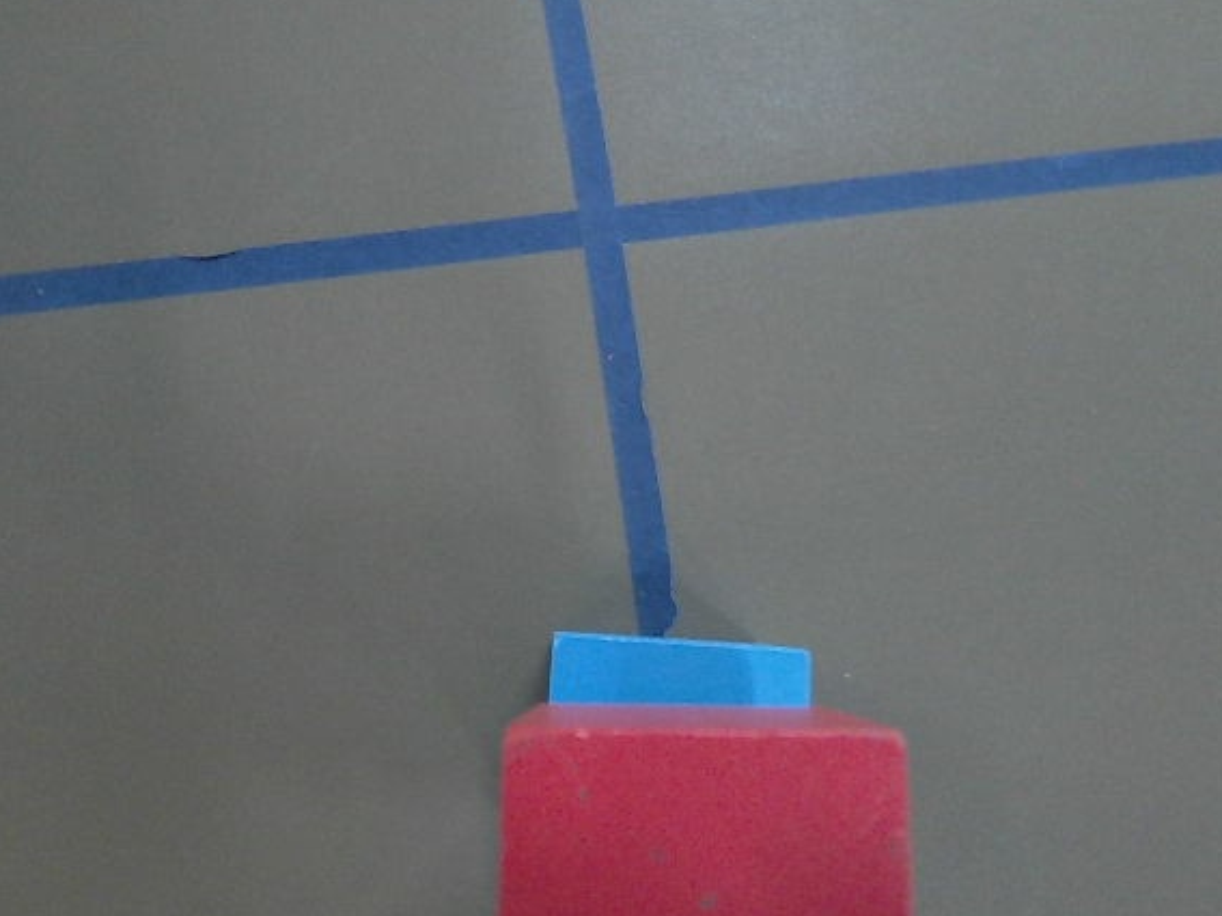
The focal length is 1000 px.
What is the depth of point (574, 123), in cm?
25.6
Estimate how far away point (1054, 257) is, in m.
0.261
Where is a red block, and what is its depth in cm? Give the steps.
Position in the image: (684, 839)
Opposite edges: (503, 837), (908, 837)
Size in the image = 908 - 503 = 405 px
Real size ~ 5.7 cm
Distance from the camera = focal length * real size / size in the image = 1000 * 5.7 / 405 = 14.1 cm
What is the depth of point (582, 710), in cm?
19.4
